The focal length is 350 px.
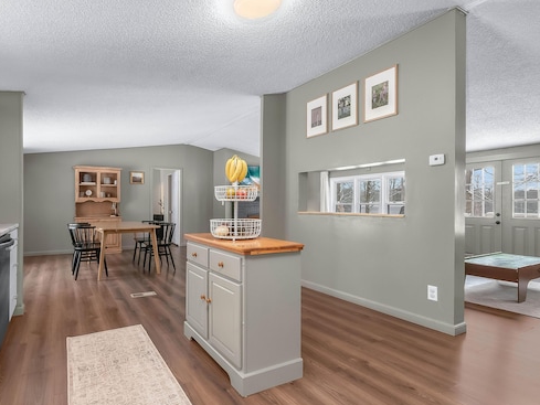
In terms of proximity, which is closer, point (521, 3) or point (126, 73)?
point (521, 3)

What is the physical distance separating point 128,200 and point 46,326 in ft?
17.5

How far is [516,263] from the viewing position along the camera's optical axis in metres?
4.13

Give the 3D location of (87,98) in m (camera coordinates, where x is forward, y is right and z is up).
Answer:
(3.97, -2.14, 1.21)

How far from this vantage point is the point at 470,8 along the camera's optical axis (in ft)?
9.05

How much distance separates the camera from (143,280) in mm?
4543

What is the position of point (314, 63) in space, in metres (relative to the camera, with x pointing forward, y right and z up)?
(3.68, 0.45, 1.44)

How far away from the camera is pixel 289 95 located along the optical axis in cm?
461

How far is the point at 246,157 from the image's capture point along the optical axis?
31.5ft

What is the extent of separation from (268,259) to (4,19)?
2.29m

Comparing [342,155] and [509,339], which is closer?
[509,339]

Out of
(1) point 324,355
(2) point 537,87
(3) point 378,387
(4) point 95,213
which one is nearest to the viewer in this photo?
(3) point 378,387

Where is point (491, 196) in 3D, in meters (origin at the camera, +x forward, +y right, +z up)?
(6.76, 4.15, 0.09)

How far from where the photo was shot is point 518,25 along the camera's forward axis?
113 inches

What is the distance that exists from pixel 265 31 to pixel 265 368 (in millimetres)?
2538

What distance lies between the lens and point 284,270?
1.99m

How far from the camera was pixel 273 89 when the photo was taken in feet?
14.8

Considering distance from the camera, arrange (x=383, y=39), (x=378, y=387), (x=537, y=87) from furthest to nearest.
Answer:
(x=537, y=87) > (x=383, y=39) > (x=378, y=387)

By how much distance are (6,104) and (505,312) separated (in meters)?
5.22

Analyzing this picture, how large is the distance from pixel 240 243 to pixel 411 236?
1.78 meters

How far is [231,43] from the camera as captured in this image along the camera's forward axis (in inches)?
120

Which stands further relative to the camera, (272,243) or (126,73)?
(126,73)

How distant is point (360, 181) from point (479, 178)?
8.54 ft
